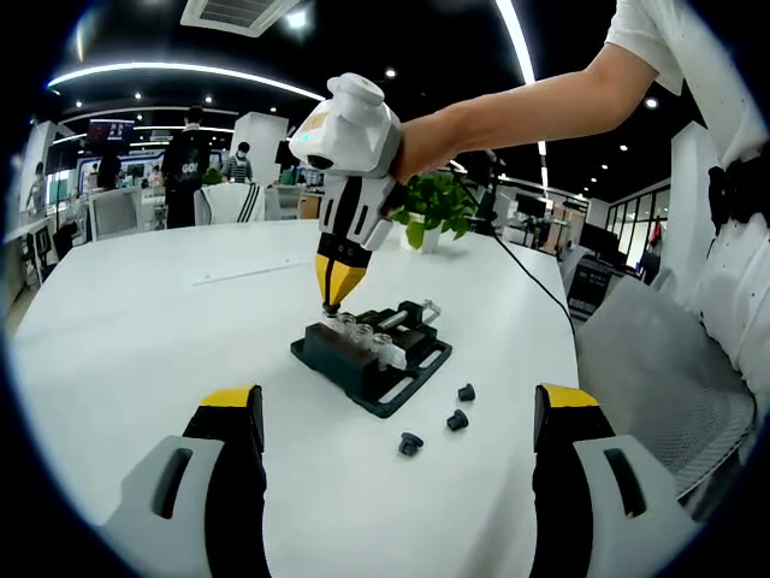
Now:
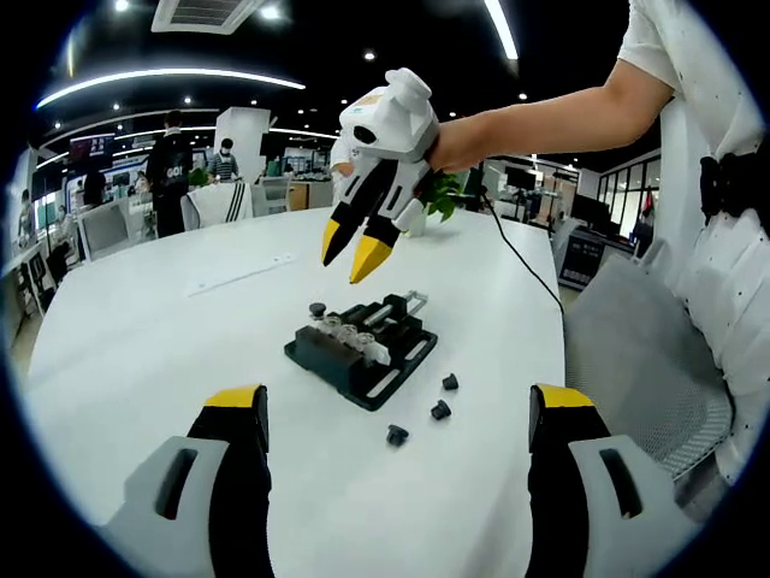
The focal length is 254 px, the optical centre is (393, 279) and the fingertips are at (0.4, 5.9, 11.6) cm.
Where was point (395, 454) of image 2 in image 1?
[407, 462]
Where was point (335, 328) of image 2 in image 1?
[348, 326]
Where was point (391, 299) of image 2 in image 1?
[407, 305]
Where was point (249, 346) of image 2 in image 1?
[254, 340]
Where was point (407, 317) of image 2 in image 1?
[422, 325]
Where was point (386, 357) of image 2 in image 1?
[402, 361]
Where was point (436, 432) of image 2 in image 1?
[451, 443]
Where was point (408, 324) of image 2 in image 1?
[423, 332]
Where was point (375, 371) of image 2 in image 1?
[389, 376]
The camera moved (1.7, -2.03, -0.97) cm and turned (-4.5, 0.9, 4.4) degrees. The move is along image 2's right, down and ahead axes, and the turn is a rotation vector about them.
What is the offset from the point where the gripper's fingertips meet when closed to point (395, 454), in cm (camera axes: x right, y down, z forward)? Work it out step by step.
Same point in image 1: (407, 462)
Lens distortion: noticeable, but triangulation still works here
Without the rotation = (407, 462) rotated by (4.5, -0.9, -4.4) degrees = (415, 432)
Disparity in y = 432 - 454 = -22 px
Pixels from centre = 432 - 279 = 153 px
Depth = (focal length × move down - pixels from centre × move ahead) / disparity = (254 × (-2.03) - 153 × (-0.97)) / (-22) = (-515.62 - (-148.41)) / (-22) = -367.21 / (-22) = 16.7 cm
Right of the camera ≈ 0.1 cm
Down from the camera ≈ 13.9 cm
From the fingertips = (right, down, depth) - fingertips = (0.1, 13.9, 16.7) - (0.4, 5.9, 11.6) = (-0.3, 8.0, 5.1) cm
Between the fingers? no
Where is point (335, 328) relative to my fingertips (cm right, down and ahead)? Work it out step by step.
Same point in image 1: (348, 326)
Lens distortion: small
Without the rotation = (348, 326) rotated by (4.5, -0.9, -4.4) degrees = (347, 309)
Disparity in y = 309 - 328 = -19 px
Pixels from centre = 309 - 279 = 30 px
Depth = (focal length × move down - pixels from centre × move ahead) / disparity = (254 × (-2.03) - 30 × (-0.97)) / (-19) = (-515.62 - (-29.1)) / (-19) = -486.52 / (-19) = 25.6 cm
Right of the camera ≈ -6.1 cm
Down from the camera ≈ 5.1 cm
From the fingertips = (right, down, depth) - fingertips = (-6.1, 5.1, 25.6) - (0.4, 5.9, 11.6) = (-6.5, -0.8, 14.0) cm
Between the fingers? no
